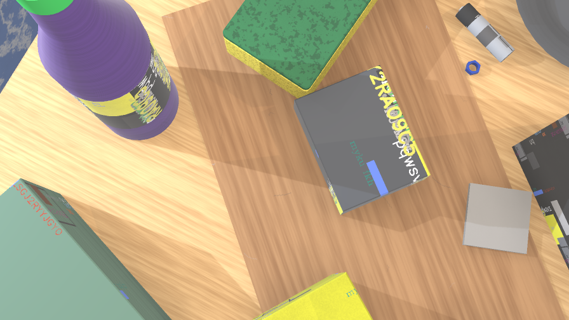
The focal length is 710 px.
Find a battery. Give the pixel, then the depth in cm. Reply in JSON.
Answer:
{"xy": [484, 32], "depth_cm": 53.1}

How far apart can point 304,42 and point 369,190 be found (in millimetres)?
114

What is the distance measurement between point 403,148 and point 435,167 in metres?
0.039

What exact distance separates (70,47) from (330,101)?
0.673 feet

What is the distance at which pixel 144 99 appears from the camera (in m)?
0.446

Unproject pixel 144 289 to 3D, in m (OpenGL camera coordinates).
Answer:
(-0.101, -0.093, -0.508)

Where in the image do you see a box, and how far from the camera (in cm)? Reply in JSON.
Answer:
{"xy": [360, 140], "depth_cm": 50.3}

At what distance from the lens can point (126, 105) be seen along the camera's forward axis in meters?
0.435

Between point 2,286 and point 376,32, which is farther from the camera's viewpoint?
point 376,32

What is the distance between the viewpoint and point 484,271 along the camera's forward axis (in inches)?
20.22

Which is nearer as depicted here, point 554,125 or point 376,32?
point 554,125

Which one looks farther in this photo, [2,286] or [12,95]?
[12,95]

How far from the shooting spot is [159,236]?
1.701ft

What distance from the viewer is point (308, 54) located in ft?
1.637

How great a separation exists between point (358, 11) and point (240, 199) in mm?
161

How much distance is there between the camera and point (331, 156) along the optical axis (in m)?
0.501

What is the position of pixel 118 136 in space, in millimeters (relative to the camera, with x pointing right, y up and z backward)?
(-125, 18, -531)

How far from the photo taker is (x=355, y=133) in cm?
50.4

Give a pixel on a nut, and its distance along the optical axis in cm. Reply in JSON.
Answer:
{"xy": [474, 63], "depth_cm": 53.8}

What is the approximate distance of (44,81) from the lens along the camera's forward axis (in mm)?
538

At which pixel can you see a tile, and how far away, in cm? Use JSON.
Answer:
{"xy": [497, 218], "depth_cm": 51.5}
